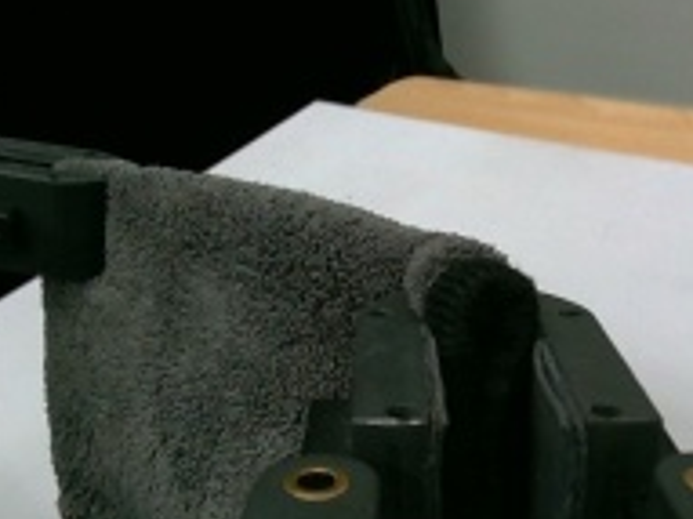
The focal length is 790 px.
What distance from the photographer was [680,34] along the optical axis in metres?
1.506

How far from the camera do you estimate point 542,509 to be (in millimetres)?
84

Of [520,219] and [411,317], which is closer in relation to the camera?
[411,317]

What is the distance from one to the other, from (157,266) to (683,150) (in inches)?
15.99

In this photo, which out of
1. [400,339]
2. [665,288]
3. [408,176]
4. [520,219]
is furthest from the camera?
[408,176]

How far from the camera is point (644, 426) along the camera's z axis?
73 mm

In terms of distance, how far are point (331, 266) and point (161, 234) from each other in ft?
0.194

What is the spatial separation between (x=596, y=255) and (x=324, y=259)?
0.963 feet

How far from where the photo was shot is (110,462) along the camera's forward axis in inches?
6.98

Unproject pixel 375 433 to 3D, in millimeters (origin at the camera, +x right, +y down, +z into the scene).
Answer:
(3, 16, 74)

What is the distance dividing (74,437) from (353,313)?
0.335ft

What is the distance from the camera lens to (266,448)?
5.23 inches

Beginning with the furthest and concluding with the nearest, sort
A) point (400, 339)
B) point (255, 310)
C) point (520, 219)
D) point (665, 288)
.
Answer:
point (520, 219) > point (665, 288) > point (255, 310) > point (400, 339)

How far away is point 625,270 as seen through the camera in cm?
37.1

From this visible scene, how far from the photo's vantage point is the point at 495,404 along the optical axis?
95 mm

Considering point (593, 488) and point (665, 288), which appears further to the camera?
point (665, 288)

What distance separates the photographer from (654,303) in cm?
34.6

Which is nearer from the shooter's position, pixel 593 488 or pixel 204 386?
pixel 593 488

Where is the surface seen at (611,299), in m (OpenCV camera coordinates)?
(0.123, 0.018, 0.356)

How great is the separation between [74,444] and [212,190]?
0.074 m

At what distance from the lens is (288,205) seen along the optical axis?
136 mm

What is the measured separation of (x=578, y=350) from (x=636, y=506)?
22 millimetres

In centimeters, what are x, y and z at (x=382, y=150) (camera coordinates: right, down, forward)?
(2.7, -7.6, 56.2)
